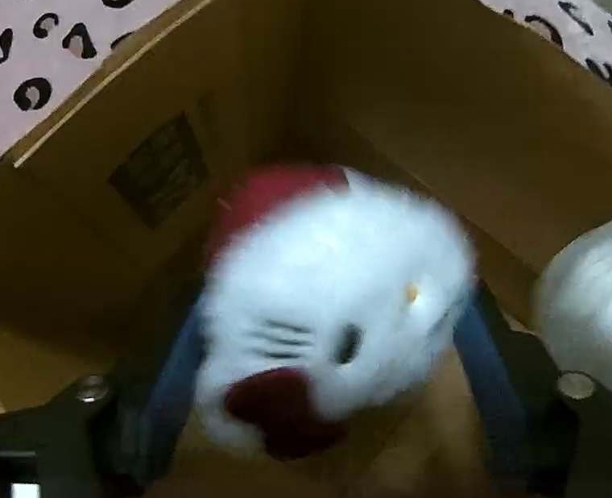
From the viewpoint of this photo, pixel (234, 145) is 7.1 in away.
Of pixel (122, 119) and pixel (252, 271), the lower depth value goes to pixel (252, 271).
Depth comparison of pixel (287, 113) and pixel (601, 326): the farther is pixel (287, 113).
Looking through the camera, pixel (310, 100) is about 7.9 in away.
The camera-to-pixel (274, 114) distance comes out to 7.5 in.
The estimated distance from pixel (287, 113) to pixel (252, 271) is 5.3 in.
